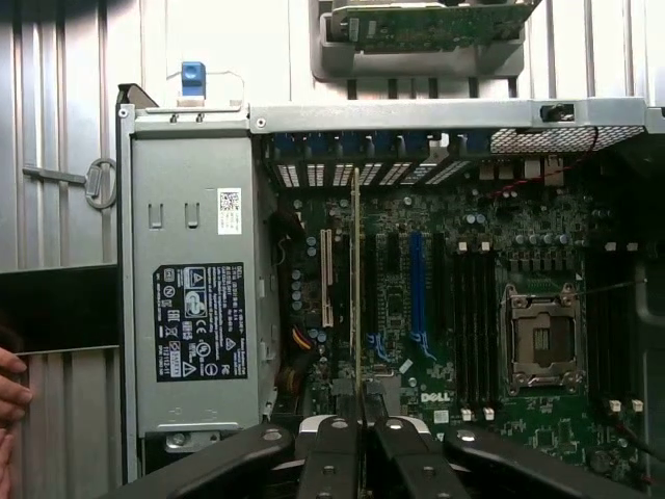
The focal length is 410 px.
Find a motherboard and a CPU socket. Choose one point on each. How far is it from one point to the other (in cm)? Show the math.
Motherboard: pixel (497, 281), depth ≈ 37.7 cm
CPU socket: pixel (541, 337), depth ≈ 37.4 cm
Difference in the image plane ≈ 6.6 cm
Depth difference = 37.7 - 37.4 = 0.3 cm
Total distance = √(difference in the image plane² + depth difference²) = √(6.6² + 0.3²) = 6.6 cm
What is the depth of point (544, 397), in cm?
37.6
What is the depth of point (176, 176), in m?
0.225
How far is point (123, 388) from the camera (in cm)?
22.1
